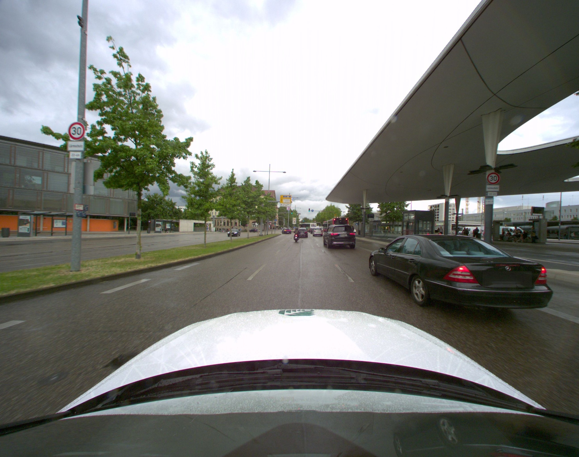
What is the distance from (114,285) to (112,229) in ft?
159

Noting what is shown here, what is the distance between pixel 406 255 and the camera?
16.2 feet

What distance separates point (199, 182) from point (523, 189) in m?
38.8

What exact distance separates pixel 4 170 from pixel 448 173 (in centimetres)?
5735

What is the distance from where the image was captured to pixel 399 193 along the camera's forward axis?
3495 centimetres

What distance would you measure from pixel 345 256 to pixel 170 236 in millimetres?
35143

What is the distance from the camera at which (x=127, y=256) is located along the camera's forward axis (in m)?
10.8

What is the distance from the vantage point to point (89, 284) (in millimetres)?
5986

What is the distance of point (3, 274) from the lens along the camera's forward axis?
643 centimetres

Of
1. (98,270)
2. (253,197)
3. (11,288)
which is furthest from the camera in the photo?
(253,197)

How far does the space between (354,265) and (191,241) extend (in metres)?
21.5

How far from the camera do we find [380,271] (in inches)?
256

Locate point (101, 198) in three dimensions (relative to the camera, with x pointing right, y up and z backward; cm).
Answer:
(-3494, 517, -3952)

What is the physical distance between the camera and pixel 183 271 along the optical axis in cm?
766

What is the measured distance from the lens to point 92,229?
39.8 meters

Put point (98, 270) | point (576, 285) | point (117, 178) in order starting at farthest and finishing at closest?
point (117, 178)
point (98, 270)
point (576, 285)

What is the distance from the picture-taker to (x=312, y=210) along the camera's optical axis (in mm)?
55849

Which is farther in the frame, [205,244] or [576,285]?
[205,244]

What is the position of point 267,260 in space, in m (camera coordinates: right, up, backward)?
(-1.26, -1.57, -10.26)

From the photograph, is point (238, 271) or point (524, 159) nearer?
point (238, 271)

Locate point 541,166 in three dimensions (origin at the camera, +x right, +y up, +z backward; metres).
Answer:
(21.32, 5.18, -18.62)

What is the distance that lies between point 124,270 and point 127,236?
104ft

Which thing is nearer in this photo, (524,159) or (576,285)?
(576,285)
